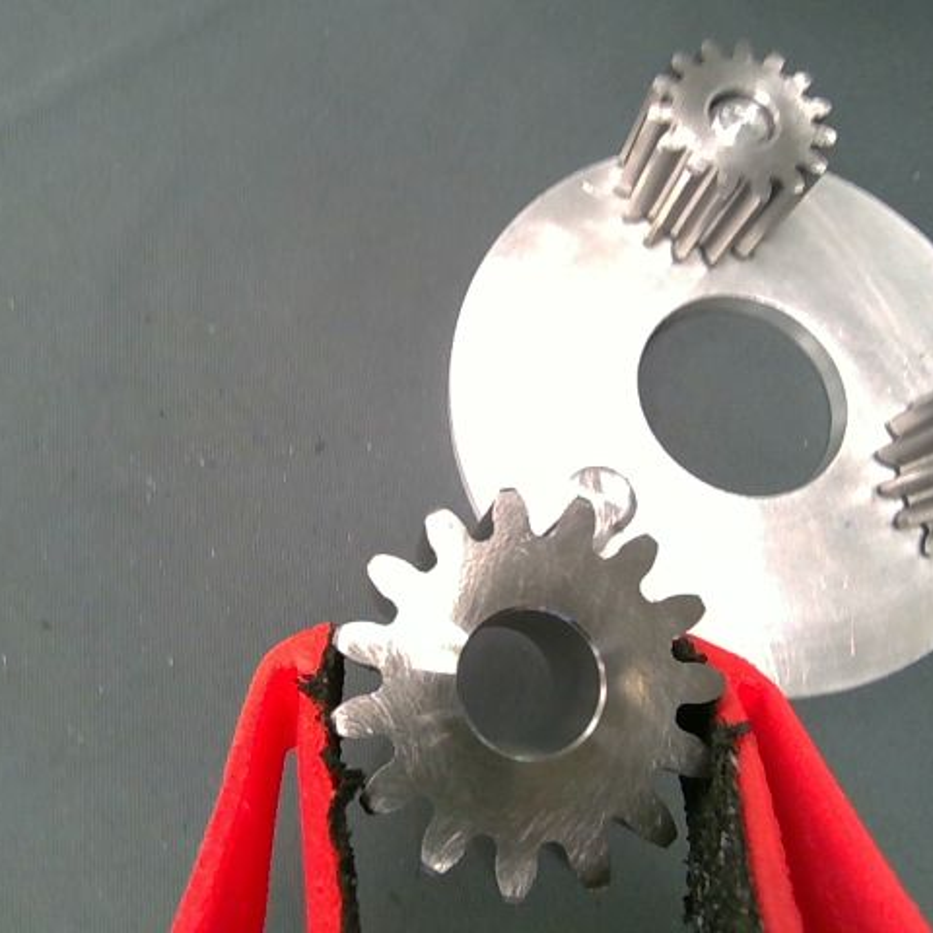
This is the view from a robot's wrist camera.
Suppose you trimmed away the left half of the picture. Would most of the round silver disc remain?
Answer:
Yes.
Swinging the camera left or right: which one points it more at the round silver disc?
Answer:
Right.
